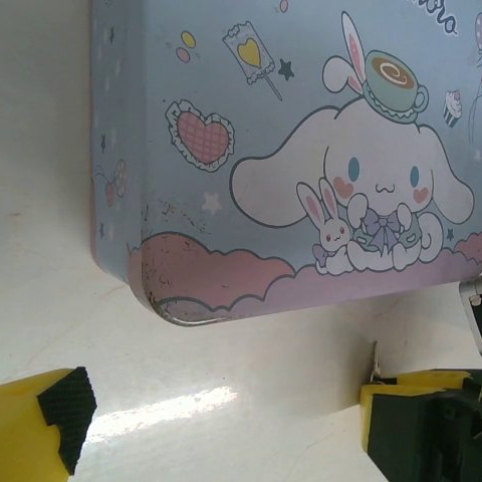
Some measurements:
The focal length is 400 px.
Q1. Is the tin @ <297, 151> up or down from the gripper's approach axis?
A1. Up

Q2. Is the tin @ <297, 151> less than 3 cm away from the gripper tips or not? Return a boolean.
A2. False

